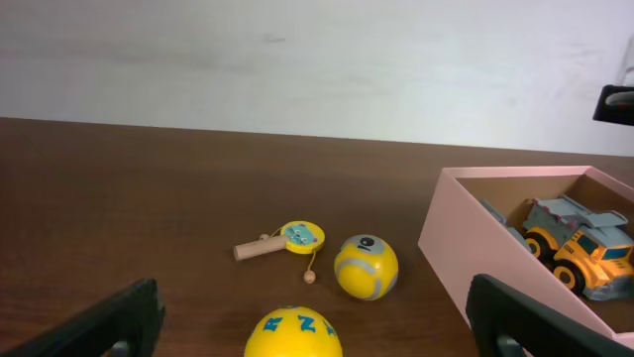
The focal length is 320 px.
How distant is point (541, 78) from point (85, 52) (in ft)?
2.621

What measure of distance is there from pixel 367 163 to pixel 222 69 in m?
0.294

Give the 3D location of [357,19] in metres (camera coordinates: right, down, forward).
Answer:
(0.064, -0.262, 0.524)

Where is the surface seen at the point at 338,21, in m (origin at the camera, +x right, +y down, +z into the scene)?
(0.033, -0.258, 0.523)

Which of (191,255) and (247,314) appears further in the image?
(191,255)

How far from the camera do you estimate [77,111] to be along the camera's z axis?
1.870 ft

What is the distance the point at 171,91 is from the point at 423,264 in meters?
0.494

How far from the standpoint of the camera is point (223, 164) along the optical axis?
49.6 centimetres

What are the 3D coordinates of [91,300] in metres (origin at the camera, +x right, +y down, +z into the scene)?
(-0.195, 0.105, 0.274)

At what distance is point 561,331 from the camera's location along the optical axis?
6.1cm

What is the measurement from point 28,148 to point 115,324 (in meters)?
0.573

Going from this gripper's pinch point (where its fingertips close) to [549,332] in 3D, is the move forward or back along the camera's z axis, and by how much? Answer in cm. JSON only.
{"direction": "back", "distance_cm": 3.1}

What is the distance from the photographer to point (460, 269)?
29.6 centimetres

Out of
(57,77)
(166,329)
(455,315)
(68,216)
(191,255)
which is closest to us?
(166,329)

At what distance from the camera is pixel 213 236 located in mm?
357

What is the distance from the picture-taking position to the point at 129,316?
0.079 metres

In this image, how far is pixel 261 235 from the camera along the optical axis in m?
0.366

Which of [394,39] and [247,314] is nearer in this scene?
[247,314]

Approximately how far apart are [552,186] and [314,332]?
309 mm

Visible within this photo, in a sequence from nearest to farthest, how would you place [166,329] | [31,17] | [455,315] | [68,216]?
[166,329] → [455,315] → [68,216] → [31,17]

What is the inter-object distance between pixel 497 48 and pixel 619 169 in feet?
1.139

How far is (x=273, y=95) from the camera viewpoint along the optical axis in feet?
1.896

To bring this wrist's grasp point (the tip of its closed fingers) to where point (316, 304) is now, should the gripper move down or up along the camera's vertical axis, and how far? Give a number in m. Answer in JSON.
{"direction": "down", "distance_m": 0.080}

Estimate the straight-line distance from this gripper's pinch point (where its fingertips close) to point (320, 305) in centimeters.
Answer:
21.3

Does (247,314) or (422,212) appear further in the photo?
(422,212)

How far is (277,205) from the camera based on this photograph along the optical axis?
41.8cm

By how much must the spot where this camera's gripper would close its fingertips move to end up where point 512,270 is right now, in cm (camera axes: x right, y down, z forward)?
(14.6, 3.4, 14.3)
